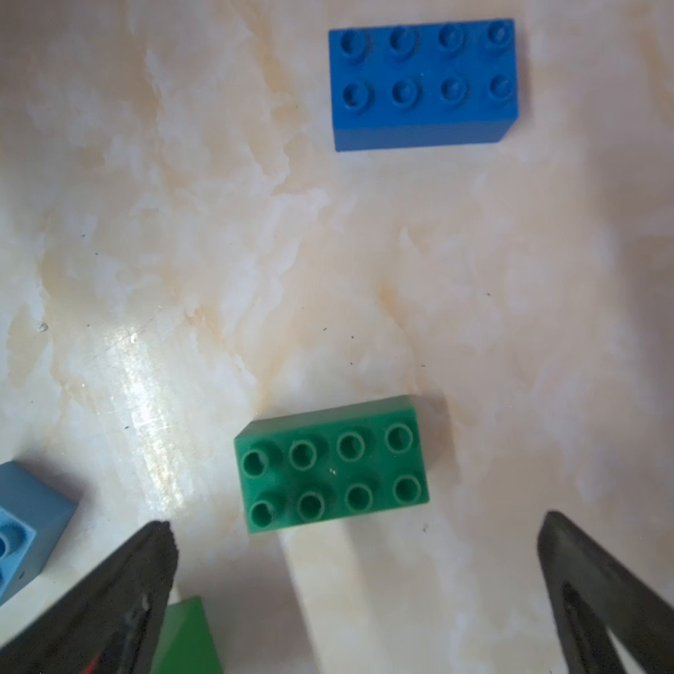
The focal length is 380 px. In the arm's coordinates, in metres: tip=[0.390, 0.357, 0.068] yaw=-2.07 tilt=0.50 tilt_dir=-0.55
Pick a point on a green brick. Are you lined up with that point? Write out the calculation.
Green brick: at (331, 464)
Where the gripper would land: (355, 491)
Error right in the picture ≈ -0.009 m
Error up in the picture ≈ 0.008 m
Picture right, in the arm's axes = (cos(yaw), sin(yaw)) = (cos(-2.07), sin(-2.07)) = (-0.479, -0.878)
Picture up, in the arm's axes = (-sin(yaw), cos(yaw)) = (0.878, -0.479)
Move = error right * picture right + error up * picture up = -0.009 * (-0.479, -0.878) + 0.008 * (0.878, -0.479) = (0.011, 0.004) m
New position = tip + move = (0.390, 0.357) + (0.011, 0.004) = (0.401, 0.361) m
Distance to move = sqrt(0.011^2 + 0.004^2) = 0.012 m
Lined up (within 0.02 m)? 0.012 < 0.02, so yes
